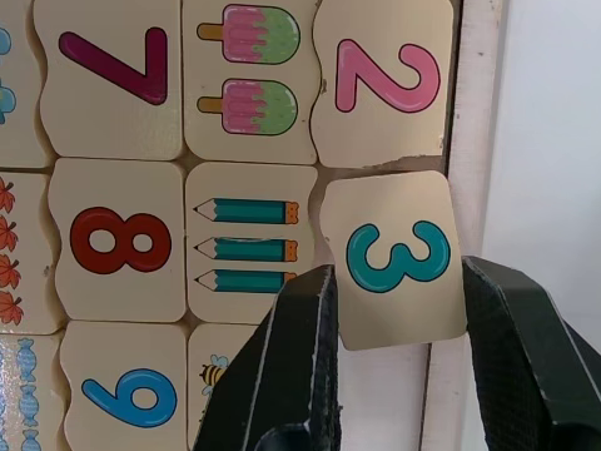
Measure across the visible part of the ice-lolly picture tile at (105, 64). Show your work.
Physical span ≈ 2.6 cm
Opposite edges: (47, 66), (179, 63)
Apparent span = √((179 - 47)² + (66 - 63)²) = 132 px
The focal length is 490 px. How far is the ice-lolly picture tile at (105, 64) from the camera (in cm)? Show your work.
Depth = focal length × physical span / apparent span = 490 × 2.6 / 132 = 9.7 cm
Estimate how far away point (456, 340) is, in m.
0.113
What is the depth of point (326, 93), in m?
0.098
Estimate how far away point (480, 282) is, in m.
0.091
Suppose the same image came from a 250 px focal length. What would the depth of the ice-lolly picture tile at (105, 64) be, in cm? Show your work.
Depth = focal length × physical span / apparent span = 250 × 2.6 / 132 = 4.9 cm
